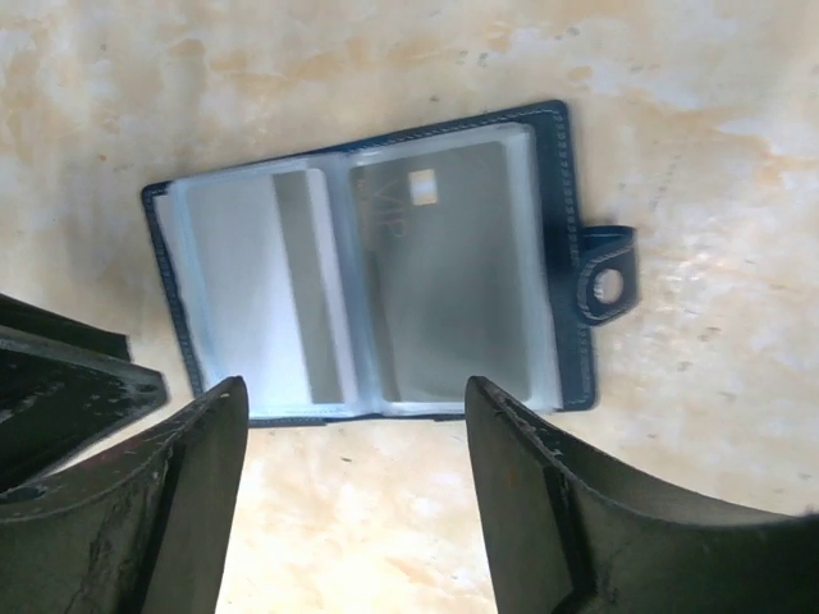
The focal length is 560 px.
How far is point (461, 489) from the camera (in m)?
0.218
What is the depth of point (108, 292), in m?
0.236
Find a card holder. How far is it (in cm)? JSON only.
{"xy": [388, 267], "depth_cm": 18.9}
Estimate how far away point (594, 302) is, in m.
0.152
